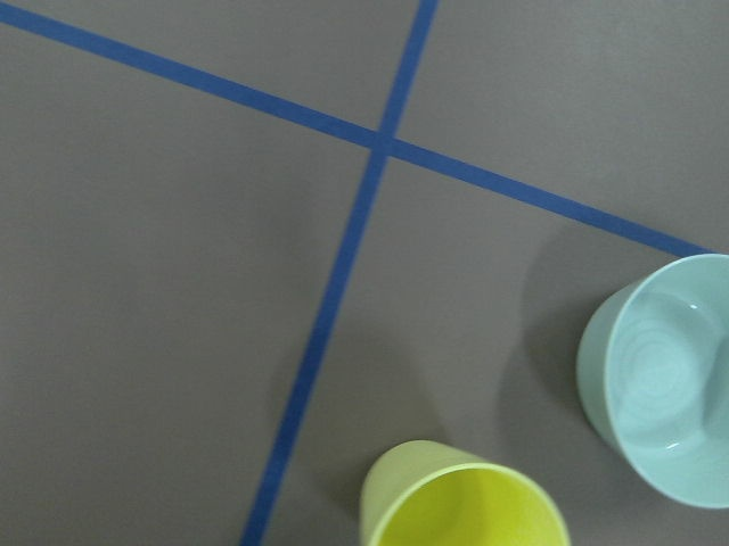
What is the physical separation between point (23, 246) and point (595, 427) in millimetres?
294

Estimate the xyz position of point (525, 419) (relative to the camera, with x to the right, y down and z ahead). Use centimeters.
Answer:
(8.4, 7.5, 27.8)

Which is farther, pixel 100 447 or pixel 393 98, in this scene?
pixel 393 98

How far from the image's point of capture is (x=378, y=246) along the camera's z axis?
0.898 ft

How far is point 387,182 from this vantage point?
0.277m

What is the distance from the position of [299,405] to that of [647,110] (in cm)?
25.4

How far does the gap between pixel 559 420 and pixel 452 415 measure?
0.059 meters

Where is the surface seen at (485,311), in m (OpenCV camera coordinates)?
(0.064, 0.018, 0.279)

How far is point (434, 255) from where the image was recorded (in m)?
0.278

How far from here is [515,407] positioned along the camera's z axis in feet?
0.910

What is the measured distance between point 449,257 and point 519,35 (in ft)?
0.433

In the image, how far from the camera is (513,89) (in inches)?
11.47

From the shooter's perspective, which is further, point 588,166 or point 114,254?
point 588,166

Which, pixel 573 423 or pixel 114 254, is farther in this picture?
pixel 573 423

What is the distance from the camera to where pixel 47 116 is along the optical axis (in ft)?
0.837

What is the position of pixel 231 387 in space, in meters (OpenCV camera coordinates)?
(-0.065, 0.054, 0.258)

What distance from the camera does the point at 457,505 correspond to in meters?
0.261

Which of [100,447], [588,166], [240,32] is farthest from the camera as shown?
[588,166]

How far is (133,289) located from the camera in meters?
0.255

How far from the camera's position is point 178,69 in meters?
0.266

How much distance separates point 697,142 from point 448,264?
0.167 meters

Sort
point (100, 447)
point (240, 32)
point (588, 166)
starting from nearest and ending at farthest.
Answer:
1. point (100, 447)
2. point (240, 32)
3. point (588, 166)

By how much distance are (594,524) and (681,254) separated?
156 millimetres
